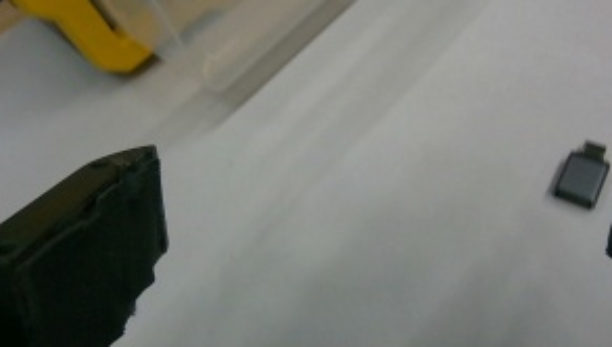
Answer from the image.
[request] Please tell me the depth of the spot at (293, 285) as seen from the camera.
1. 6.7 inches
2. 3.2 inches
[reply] 1
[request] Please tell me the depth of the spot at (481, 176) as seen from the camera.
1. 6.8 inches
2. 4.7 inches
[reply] 1
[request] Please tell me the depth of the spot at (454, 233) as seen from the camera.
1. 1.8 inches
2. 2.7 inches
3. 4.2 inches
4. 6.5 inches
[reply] 4
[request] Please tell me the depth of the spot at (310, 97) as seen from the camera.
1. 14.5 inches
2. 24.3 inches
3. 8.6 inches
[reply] 3
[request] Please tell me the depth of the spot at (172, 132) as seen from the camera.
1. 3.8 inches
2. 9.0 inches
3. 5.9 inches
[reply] 2
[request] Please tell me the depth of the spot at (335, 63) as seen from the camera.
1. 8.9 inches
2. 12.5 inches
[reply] 1
